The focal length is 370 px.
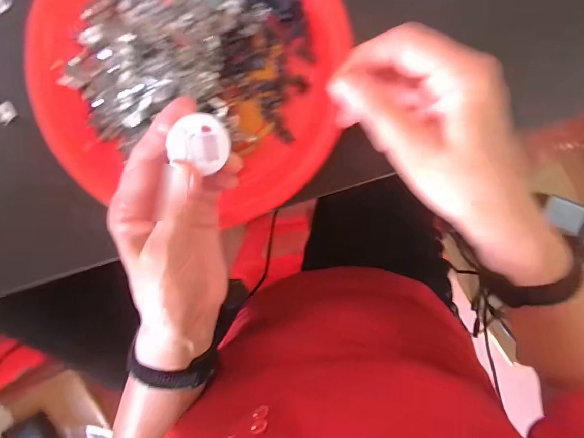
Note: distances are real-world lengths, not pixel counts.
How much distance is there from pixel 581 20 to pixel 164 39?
17.81 inches

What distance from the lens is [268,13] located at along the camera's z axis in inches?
11.31

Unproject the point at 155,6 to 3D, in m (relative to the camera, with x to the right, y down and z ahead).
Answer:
(-0.100, -0.157, 0.285)

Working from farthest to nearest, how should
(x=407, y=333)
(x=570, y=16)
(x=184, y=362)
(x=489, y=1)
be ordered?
(x=489, y=1) → (x=570, y=16) → (x=407, y=333) → (x=184, y=362)

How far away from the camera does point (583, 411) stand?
0.745ft

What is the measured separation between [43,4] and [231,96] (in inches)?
5.77

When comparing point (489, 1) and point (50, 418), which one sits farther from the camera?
point (50, 418)

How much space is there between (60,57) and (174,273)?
200 mm

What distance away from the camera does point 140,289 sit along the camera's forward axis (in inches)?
9.26

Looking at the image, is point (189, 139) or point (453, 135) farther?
point (189, 139)

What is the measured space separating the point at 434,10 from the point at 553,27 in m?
0.146

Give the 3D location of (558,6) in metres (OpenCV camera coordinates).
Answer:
(0.315, -0.251, 0.418)

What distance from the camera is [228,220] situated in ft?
0.935

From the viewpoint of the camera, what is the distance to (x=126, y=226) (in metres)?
0.232

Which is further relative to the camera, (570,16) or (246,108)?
(570,16)

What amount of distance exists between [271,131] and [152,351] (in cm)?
18.4

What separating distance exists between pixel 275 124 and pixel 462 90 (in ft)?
0.510

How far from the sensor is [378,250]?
56.6cm

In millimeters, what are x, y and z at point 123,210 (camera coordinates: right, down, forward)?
(-99, -5, 230)

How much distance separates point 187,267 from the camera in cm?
22.9

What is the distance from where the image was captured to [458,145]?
183mm

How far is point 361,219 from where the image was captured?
0.556m

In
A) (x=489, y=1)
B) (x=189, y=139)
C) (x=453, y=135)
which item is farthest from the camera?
(x=489, y=1)
